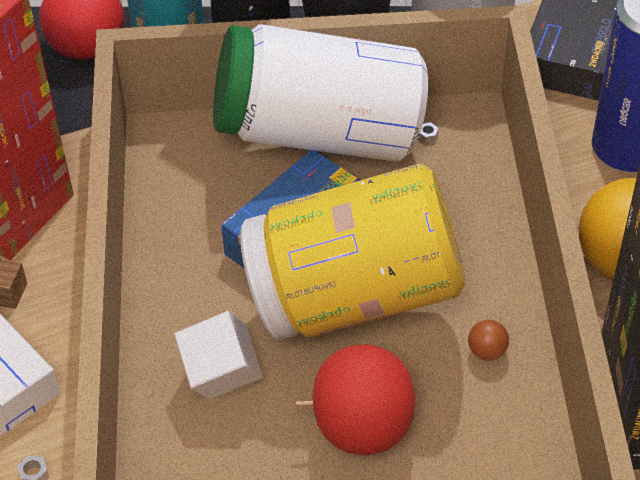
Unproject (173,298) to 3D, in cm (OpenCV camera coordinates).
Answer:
(-9.6, 3.8, 93.2)

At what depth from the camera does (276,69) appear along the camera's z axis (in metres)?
0.92

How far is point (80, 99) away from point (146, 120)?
0.06m

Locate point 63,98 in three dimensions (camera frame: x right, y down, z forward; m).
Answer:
(-0.191, -0.105, 1.057)

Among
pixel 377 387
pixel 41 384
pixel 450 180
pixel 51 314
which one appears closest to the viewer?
pixel 377 387

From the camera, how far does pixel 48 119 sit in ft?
3.04

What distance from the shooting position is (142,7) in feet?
3.35

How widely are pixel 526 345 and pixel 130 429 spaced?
0.833 ft

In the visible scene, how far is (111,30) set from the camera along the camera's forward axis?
39.05 inches

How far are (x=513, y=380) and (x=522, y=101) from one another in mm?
197

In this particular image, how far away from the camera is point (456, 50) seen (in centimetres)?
101.3

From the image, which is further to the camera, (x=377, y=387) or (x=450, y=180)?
(x=450, y=180)

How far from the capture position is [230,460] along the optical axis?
2.798 feet

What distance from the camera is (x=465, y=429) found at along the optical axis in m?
0.86

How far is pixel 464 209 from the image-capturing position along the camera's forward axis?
0.98m

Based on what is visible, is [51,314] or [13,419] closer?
[13,419]

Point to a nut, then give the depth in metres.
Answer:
(430, 129), 1.020 metres

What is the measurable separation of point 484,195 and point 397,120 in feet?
0.30

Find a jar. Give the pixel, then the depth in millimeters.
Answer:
(352, 254), 824 millimeters
